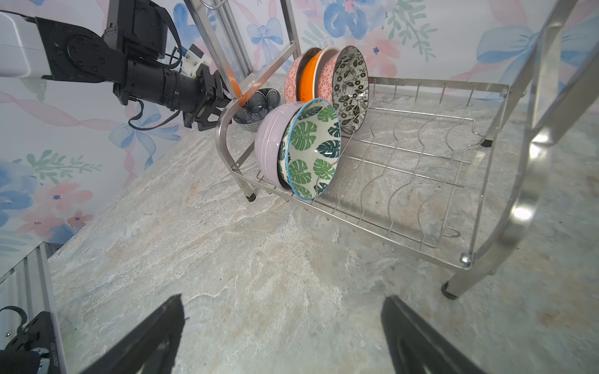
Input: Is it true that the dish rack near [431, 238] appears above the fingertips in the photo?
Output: Yes.
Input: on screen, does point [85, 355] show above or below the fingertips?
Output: Point [85, 355] appears below the fingertips in the 2D image.
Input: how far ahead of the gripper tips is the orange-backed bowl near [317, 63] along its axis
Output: 27.4 cm along the approach axis.
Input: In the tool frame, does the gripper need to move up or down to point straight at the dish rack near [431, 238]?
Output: In the gripper's frame, the vertical direction toward the dish rack near [431, 238] is down.
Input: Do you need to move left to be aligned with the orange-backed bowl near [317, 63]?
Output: No.
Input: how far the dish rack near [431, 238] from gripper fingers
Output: The dish rack near [431, 238] is 26.2 cm away.
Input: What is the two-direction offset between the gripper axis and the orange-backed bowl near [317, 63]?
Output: It's 5.1 cm to the right and 10.1 cm up in the gripper's frame.
